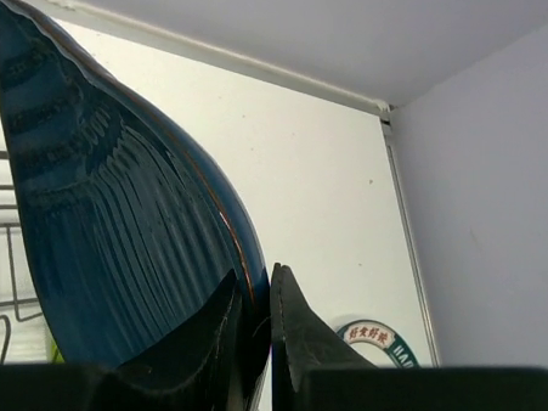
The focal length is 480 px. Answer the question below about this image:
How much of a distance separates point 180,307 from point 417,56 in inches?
24.92

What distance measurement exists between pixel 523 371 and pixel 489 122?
0.742 meters

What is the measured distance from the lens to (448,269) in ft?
2.384

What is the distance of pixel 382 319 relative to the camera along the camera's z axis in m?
0.629

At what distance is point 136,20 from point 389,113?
0.446m

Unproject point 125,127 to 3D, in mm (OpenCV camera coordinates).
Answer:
(-49, -26, 158)

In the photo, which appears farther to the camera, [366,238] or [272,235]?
[366,238]

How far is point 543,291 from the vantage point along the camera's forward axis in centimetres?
61.8

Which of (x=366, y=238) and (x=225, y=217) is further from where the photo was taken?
(x=366, y=238)

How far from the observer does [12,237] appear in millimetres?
389

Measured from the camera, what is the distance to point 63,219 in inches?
7.31

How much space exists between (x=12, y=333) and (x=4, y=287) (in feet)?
0.120

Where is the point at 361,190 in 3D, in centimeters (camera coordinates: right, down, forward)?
(12.6, -2.2, 69.0)

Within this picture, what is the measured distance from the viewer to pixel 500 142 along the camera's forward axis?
683 mm

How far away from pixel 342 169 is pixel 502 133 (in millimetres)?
236

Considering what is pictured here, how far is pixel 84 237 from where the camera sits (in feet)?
0.592

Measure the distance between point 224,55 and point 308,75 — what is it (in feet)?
0.472

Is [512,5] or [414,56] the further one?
[414,56]

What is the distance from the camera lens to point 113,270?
17.4 centimetres

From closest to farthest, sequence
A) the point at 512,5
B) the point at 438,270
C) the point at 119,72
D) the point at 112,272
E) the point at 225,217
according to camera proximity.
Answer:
the point at 225,217 → the point at 112,272 → the point at 119,72 → the point at 512,5 → the point at 438,270

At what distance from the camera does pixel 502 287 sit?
66.1 centimetres

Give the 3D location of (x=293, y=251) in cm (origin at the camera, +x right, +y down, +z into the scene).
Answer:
(2.3, 5.4, 57.2)

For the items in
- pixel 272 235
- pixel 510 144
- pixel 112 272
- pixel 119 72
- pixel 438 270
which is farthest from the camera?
pixel 438 270
